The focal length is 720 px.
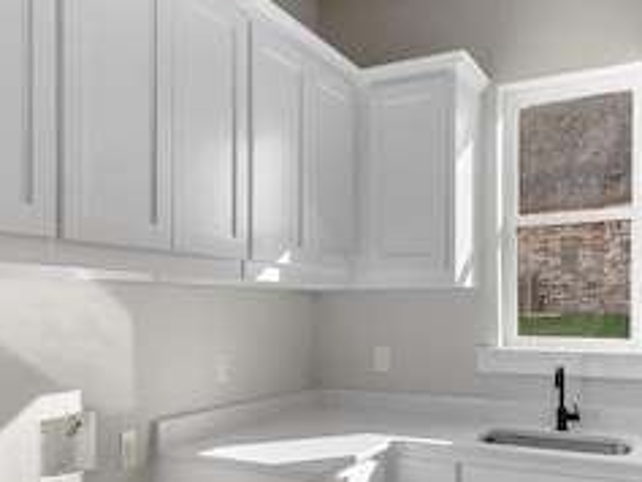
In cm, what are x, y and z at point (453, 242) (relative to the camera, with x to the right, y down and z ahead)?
(50, 2, 289)

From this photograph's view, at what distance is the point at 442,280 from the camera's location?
114 inches

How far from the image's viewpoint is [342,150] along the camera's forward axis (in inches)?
118

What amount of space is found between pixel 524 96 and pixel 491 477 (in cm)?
163

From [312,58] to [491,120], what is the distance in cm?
90

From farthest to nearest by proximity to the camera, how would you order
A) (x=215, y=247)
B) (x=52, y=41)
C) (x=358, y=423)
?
1. (x=358, y=423)
2. (x=215, y=247)
3. (x=52, y=41)

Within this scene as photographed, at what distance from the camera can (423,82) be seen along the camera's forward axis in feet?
9.89

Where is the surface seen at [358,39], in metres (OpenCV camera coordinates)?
(0.16, -0.93, 3.58)

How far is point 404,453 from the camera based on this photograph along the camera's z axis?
2589 mm

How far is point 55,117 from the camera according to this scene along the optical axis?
154 centimetres

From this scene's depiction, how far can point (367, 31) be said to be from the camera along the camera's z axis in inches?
141

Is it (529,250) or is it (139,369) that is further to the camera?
(529,250)

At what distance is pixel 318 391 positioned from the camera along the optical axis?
135 inches

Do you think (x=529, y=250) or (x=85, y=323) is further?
(x=529, y=250)

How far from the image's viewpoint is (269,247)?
240cm

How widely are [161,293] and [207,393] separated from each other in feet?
1.54

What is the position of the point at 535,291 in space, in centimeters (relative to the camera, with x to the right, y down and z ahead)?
(89, 23, 317)

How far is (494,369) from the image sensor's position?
307 cm

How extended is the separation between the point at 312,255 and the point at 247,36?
802mm

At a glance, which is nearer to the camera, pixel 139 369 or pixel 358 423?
pixel 139 369

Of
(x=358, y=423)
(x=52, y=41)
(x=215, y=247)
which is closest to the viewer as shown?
(x=52, y=41)

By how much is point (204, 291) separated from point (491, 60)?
1604 mm

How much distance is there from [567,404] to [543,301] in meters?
0.46
